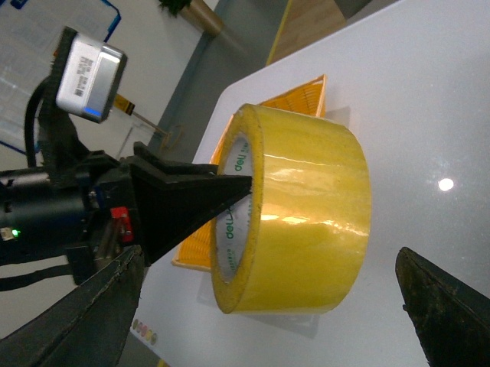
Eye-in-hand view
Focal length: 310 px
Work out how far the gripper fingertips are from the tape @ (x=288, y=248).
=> 1.4 centimeters.
